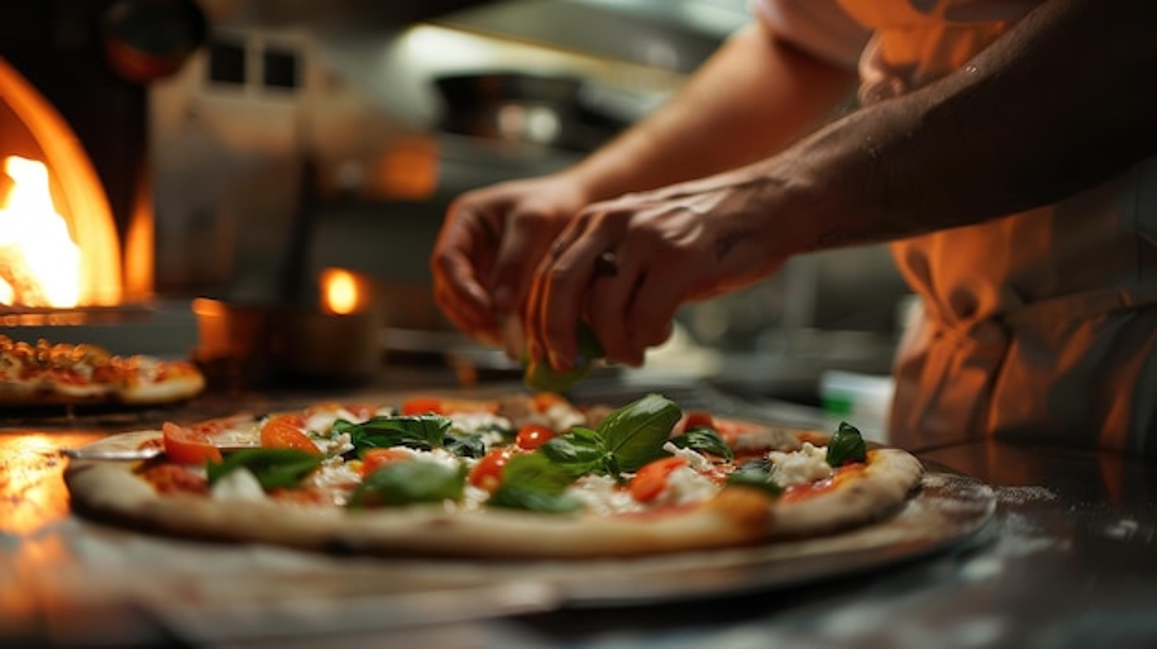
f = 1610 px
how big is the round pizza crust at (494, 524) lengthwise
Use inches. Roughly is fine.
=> 11 inches, roughly.
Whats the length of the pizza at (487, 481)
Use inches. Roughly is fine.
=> 13 inches.
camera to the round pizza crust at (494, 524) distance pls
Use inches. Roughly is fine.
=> Maybe 21 inches.
